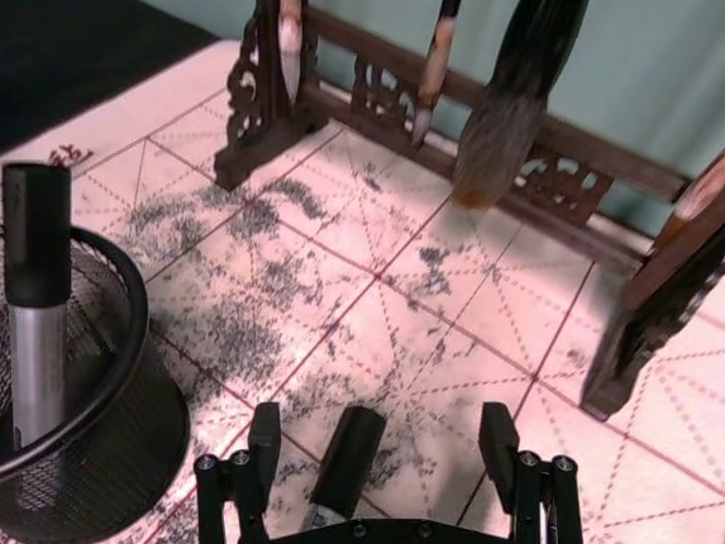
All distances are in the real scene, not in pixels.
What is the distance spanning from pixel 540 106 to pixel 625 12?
0.130 m

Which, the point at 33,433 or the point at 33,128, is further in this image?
the point at 33,128

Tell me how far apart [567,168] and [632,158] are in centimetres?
3.2

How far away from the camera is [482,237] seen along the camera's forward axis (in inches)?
12.44

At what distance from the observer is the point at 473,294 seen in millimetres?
288

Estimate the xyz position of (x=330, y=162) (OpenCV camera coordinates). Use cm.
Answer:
(-2.2, -7.6, 34.5)

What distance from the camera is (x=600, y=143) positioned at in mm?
214

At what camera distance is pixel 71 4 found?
1.458ft

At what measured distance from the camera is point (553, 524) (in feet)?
0.402

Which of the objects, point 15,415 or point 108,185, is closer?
point 15,415

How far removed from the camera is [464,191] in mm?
238

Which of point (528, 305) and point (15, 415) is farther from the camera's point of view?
point (528, 305)

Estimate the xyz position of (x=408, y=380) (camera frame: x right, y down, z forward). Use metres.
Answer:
(0.023, 0.054, 0.251)

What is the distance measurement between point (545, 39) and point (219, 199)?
0.212 metres

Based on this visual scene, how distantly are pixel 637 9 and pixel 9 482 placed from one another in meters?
0.343

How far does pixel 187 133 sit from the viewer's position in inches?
13.81

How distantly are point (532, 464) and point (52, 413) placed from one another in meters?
0.159

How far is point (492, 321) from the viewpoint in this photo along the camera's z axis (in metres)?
0.277

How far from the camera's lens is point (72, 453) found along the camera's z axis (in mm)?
143

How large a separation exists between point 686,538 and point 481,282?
15.0cm

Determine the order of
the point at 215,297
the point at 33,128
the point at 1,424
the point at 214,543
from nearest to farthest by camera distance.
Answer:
the point at 214,543
the point at 1,424
the point at 215,297
the point at 33,128

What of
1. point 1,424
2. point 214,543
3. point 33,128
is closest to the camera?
point 214,543

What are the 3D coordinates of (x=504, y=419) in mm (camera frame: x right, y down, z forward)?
(44, 45, 154)
